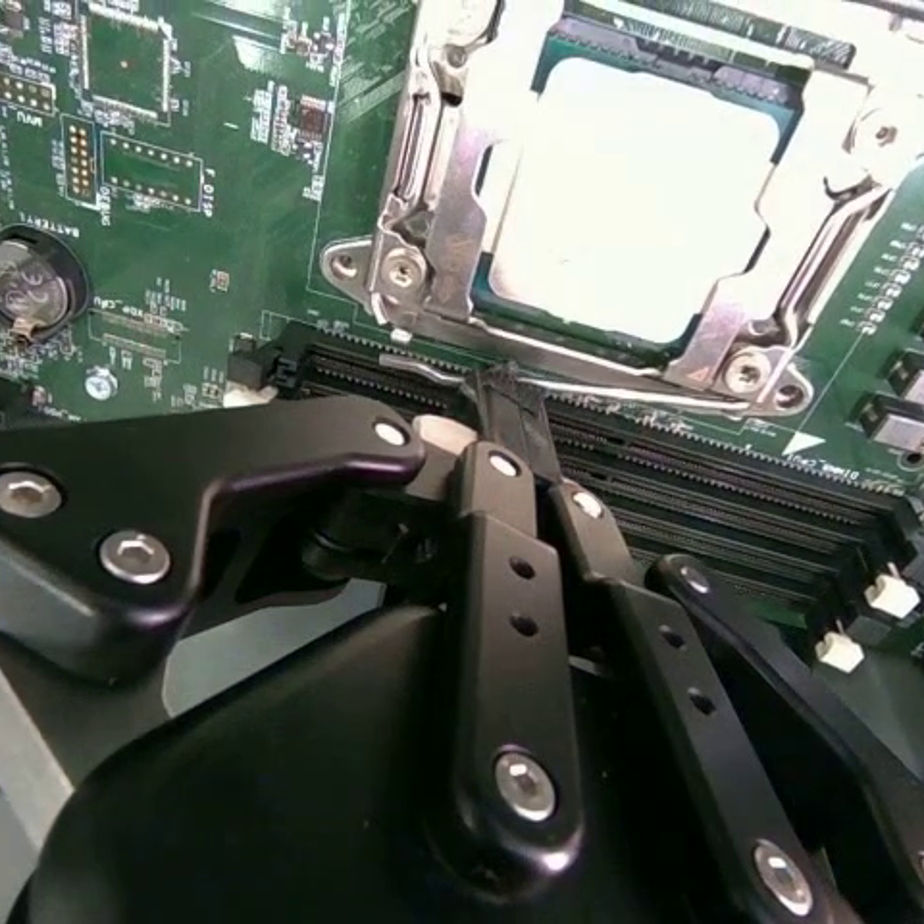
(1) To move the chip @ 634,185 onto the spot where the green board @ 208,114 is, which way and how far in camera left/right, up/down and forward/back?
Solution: left: 75 mm, up: 17 mm, forward: 11 mm
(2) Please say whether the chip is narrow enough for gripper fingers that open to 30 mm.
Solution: no
